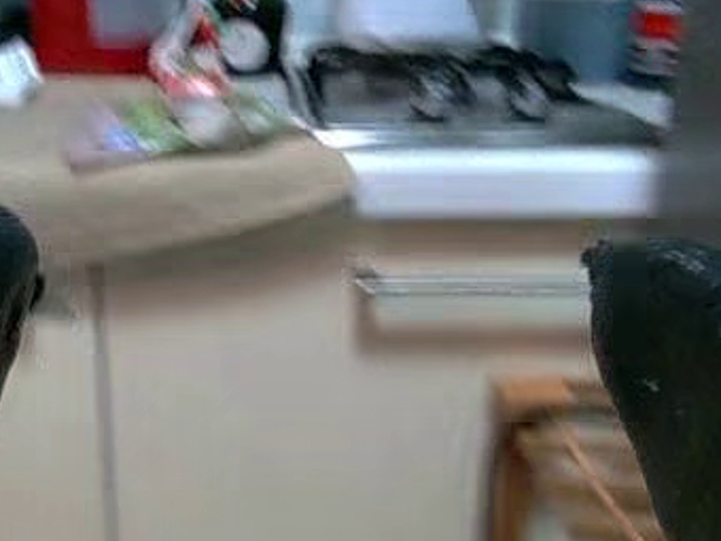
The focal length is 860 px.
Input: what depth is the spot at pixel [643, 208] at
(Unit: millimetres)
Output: Approximately 637 mm.
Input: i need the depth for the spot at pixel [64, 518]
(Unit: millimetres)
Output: The spot at pixel [64, 518] sits about 691 mm away.
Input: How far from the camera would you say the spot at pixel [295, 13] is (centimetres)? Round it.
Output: The depth is 109 cm.
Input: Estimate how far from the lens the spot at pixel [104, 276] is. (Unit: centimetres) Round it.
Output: The depth is 62 cm.
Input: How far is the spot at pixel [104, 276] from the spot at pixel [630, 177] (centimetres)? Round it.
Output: approx 38 cm
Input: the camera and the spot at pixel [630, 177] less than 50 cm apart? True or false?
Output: false
